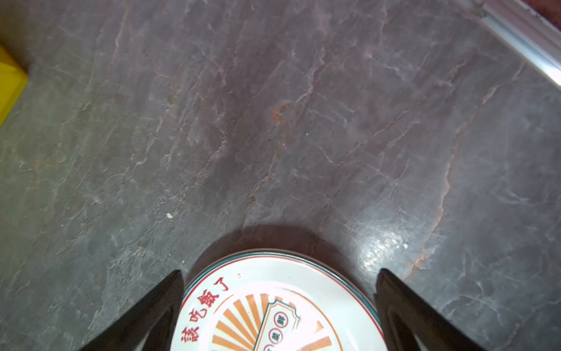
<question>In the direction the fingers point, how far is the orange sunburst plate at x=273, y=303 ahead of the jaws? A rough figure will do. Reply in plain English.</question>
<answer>Depth-wise, along the approach, the orange sunburst plate at x=273, y=303 lies in front of the fingers by 3 cm.</answer>
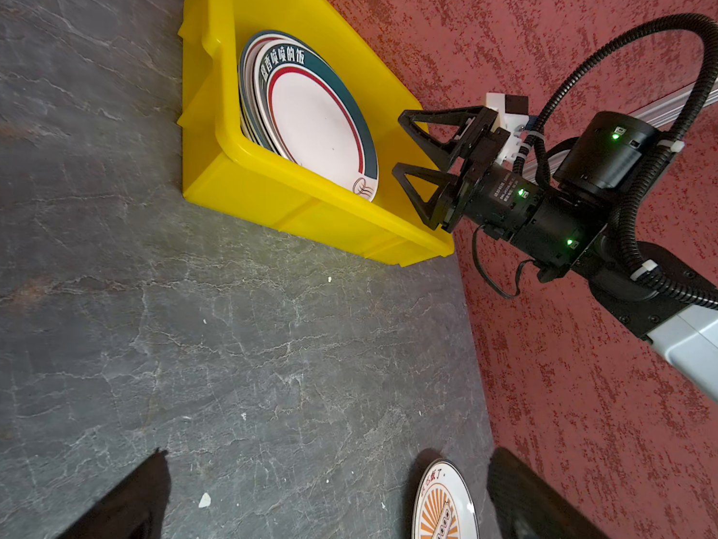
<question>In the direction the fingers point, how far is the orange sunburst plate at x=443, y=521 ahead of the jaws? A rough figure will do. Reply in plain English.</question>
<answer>Depth-wise, along the approach, the orange sunburst plate at x=443, y=521 lies in front of the fingers by 19 cm.</answer>
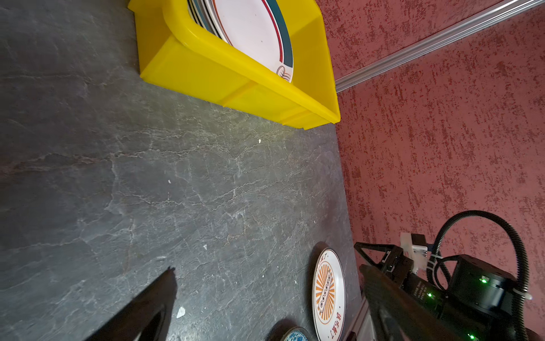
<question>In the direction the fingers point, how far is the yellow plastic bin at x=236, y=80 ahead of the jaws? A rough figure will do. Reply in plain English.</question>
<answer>Depth-wise, along the approach, the yellow plastic bin at x=236, y=80 lies in front of the fingers by 16 cm.</answer>
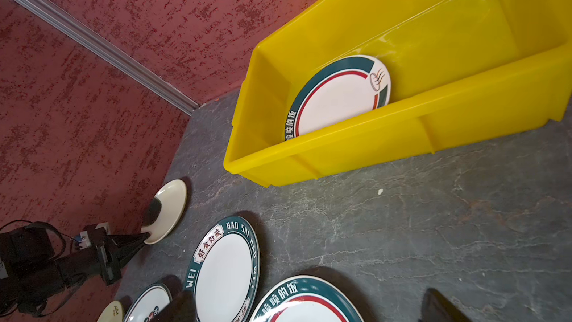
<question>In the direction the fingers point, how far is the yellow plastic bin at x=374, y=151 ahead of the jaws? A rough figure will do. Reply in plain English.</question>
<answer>Depth-wise, along the approach, the yellow plastic bin at x=374, y=151 lies in front of the fingers by 20 cm.</answer>
